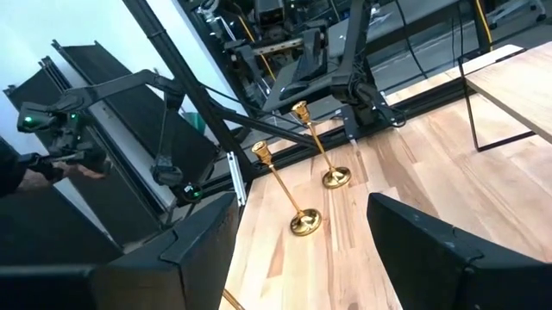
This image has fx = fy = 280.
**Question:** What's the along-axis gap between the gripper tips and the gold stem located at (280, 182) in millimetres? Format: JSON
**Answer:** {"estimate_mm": 366}

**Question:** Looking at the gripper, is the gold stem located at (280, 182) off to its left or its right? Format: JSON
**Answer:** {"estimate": "left"}

